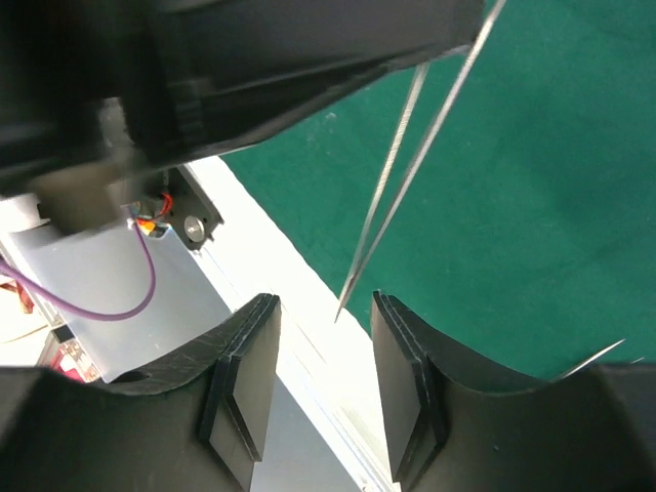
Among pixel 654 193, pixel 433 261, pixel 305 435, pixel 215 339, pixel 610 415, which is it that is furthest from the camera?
pixel 305 435

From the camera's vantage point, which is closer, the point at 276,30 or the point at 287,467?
the point at 276,30

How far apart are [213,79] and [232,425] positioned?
0.233 ft

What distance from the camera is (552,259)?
0.269 meters

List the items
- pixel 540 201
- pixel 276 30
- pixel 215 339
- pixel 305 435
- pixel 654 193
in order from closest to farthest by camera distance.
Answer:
pixel 276 30
pixel 215 339
pixel 654 193
pixel 540 201
pixel 305 435

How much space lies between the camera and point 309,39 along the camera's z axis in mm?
76

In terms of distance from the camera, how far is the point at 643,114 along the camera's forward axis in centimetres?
22.3

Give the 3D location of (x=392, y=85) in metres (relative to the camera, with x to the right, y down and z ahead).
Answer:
(0.048, -0.116, 0.294)

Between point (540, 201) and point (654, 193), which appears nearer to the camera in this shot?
point (654, 193)

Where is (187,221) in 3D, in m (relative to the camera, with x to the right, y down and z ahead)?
(-0.158, -0.026, 0.459)

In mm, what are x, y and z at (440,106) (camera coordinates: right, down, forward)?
(80, -97, 280)

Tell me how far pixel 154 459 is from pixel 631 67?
28.4 cm

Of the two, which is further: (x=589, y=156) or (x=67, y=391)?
(x=589, y=156)

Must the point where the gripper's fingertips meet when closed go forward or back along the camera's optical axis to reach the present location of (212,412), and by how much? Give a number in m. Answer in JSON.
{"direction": "back", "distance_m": 0.075}

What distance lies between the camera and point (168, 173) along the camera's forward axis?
0.452 metres

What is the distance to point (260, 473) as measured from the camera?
21.09 inches

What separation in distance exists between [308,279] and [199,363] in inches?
12.33

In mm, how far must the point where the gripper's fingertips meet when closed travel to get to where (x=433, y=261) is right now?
188

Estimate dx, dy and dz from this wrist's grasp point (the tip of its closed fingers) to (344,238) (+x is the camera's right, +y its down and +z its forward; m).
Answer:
(0.019, -0.024, 0.204)

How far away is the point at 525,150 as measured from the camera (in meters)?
0.260

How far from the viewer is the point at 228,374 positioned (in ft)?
0.277

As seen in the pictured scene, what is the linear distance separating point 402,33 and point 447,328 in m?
0.276

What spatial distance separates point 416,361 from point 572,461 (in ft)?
0.151

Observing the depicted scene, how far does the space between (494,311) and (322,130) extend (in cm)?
19.6

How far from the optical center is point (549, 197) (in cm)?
25.9

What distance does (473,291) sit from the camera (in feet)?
1.001

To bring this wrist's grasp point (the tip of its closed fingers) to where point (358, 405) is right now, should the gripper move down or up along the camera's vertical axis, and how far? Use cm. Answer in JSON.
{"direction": "down", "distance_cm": 14.4}
